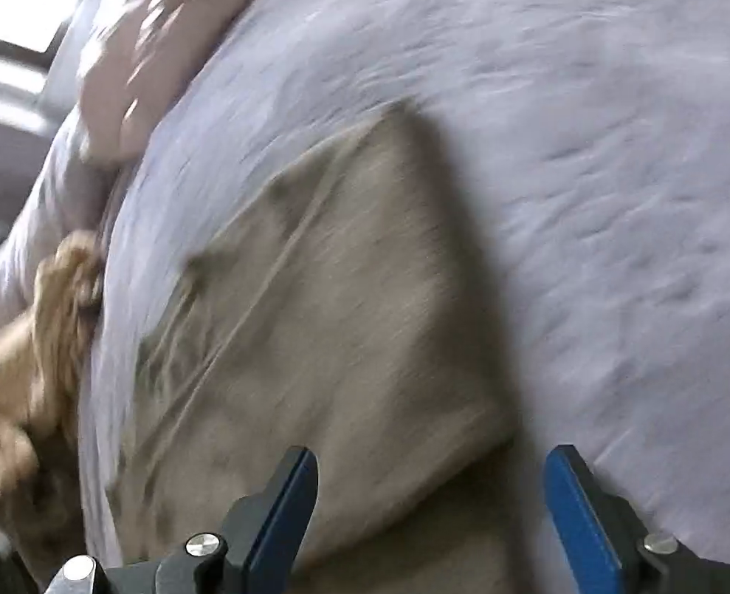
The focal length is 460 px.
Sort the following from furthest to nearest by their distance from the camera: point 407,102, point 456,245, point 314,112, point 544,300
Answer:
point 314,112, point 407,102, point 456,245, point 544,300

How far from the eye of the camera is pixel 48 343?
62.2 cm

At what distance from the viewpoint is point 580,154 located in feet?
0.43

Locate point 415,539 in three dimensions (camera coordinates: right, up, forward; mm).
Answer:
(16, -84, 141)

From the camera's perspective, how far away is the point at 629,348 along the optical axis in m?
0.11

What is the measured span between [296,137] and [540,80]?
0.16 meters

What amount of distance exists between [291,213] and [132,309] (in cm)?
31.8

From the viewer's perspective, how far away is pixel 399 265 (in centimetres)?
17.8

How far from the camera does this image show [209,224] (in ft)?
1.10

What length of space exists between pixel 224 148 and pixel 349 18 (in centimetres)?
15.0

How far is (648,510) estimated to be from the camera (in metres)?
0.09

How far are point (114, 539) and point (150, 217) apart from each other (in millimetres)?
409

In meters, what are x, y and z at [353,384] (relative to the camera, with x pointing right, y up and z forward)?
(-0.005, -0.036, 0.184)

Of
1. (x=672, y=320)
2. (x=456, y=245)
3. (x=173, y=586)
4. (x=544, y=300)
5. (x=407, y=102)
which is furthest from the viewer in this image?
(x=407, y=102)

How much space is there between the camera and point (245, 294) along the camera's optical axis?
0.27 m

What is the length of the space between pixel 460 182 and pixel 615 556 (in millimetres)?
137

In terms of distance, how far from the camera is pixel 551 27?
0.15m

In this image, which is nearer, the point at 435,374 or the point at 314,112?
the point at 435,374

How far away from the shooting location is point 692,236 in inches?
3.86

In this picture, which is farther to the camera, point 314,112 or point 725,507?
point 314,112

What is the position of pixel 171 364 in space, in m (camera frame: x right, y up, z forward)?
(-0.157, -0.051, 0.338)

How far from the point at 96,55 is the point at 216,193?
22.45 inches

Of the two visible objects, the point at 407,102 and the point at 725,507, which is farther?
the point at 407,102
